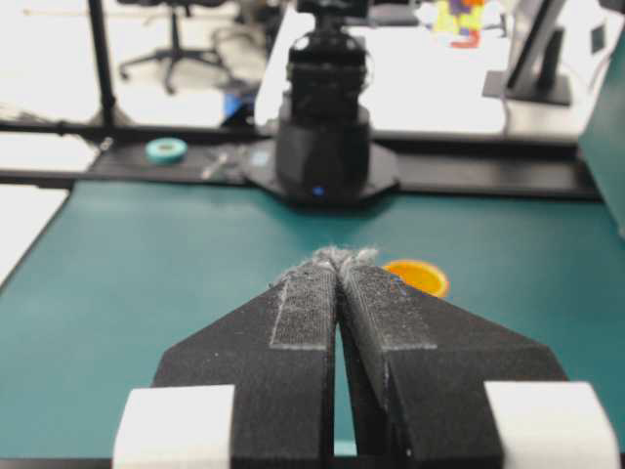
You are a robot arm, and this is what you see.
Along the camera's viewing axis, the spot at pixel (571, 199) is 81 cm out.
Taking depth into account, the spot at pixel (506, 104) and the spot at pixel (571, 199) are 44 cm apart.
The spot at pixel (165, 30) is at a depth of 293 cm.
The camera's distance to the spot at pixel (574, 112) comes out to 120 cm.
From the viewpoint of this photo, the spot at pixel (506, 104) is 120 cm away.
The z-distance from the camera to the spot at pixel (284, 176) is 79 cm.
